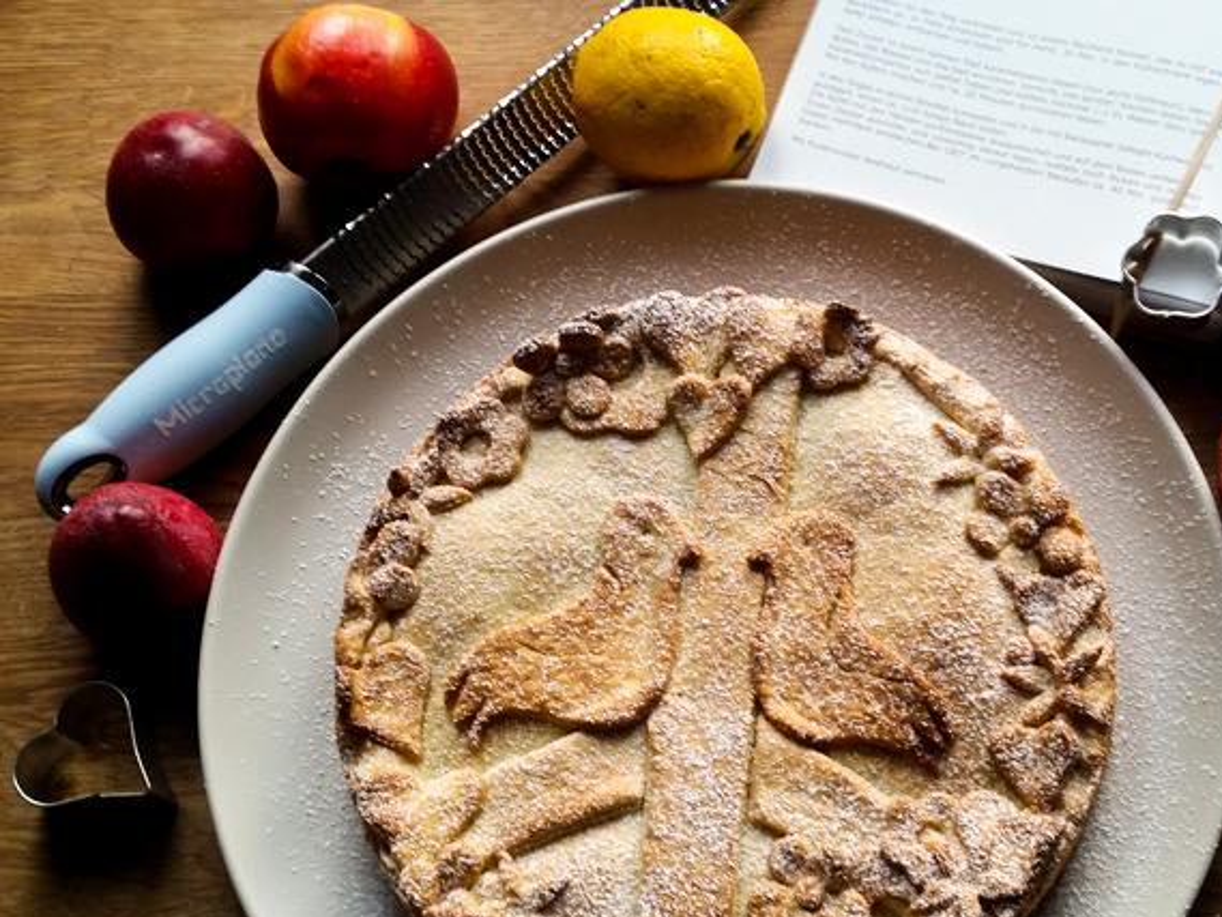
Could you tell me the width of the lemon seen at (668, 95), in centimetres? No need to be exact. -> Approx. 6 centimetres.
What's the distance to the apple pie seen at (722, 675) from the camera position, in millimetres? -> Approx. 626 millimetres.
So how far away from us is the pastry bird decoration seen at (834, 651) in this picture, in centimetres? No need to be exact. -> Approx. 62 centimetres.
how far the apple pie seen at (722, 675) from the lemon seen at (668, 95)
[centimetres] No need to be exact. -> Approx. 20 centimetres.
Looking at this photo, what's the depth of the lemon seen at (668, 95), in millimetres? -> Approx. 661 millimetres.
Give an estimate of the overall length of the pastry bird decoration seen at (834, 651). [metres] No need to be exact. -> Approx. 0.09 metres.
